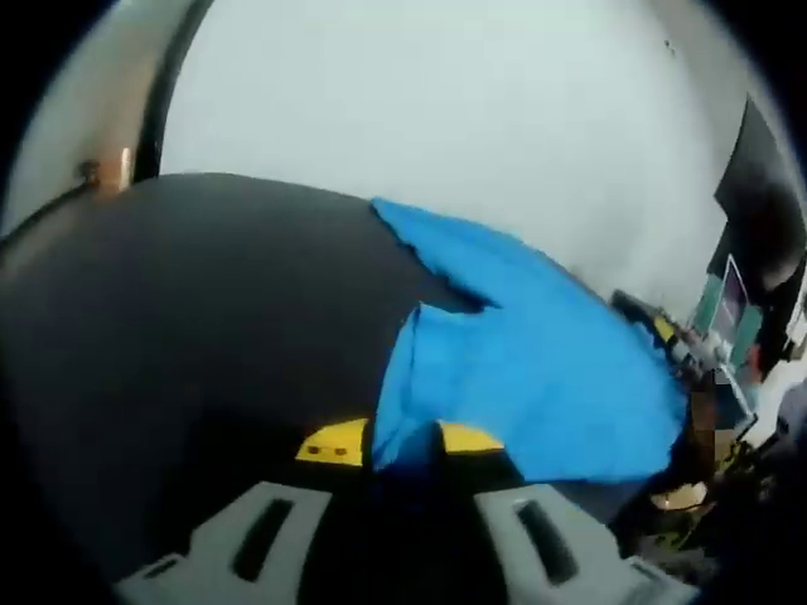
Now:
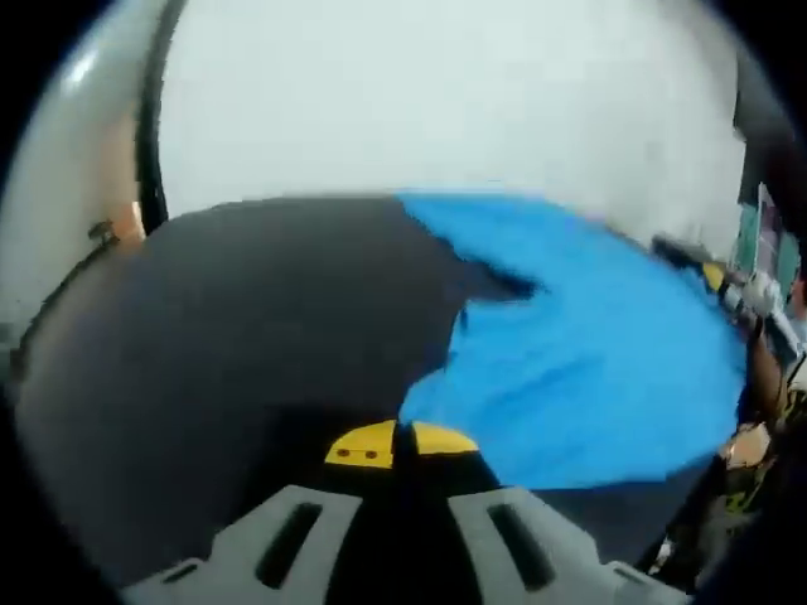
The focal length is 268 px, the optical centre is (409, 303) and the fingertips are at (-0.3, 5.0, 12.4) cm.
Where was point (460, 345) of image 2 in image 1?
[414, 347]
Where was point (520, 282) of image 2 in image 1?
[476, 297]
